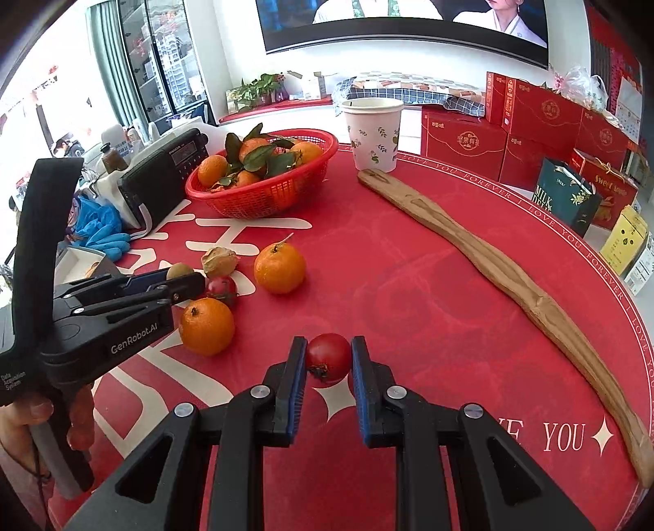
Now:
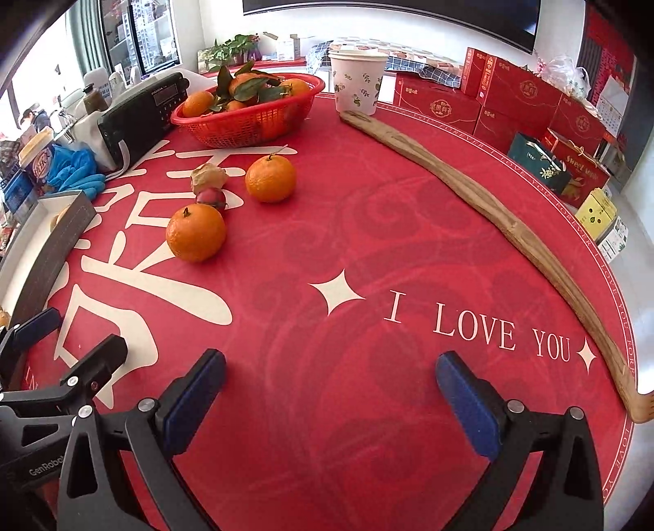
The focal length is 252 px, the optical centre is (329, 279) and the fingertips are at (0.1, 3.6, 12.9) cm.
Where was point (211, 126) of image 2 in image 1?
[222, 201]
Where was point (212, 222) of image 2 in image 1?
[219, 321]
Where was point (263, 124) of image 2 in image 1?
[275, 197]
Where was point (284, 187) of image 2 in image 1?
[292, 280]
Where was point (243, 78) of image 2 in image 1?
[251, 146]
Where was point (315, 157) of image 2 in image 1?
[329, 233]
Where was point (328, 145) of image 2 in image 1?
[343, 217]
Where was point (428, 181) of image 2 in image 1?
[448, 255]
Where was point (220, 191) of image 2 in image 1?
[230, 280]
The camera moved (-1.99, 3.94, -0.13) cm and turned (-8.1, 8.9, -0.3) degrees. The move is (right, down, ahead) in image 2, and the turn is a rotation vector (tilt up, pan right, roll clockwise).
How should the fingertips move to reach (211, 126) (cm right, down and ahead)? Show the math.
Match in image 1: (222, 201)
Lens distortion: too large to triangulate
Depth by eye ≈ 17.7 cm
Right of the camera ≈ -10.6 cm
Down from the camera ≈ -13.6 cm
Offset = (right, down, depth) - fingertips = (-10.6, -13.6, 17.7) - (0.1, 3.6, 12.9) = (-10.7, -17.2, 4.8) cm
Would the fingertips close on that exact spot? no
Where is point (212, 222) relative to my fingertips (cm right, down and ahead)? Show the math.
Match in image 1: (219, 321)
Lens distortion: too large to triangulate
Depth by eye ≈ 13.1 cm
Right of the camera ≈ -6.7 cm
Down from the camera ≈ -3.3 cm
Offset = (right, down, depth) - fingertips = (-6.7, -3.3, 13.1) - (0.1, 3.6, 12.9) = (-6.8, -6.9, 0.2) cm
Would the fingertips close on that exact spot? no
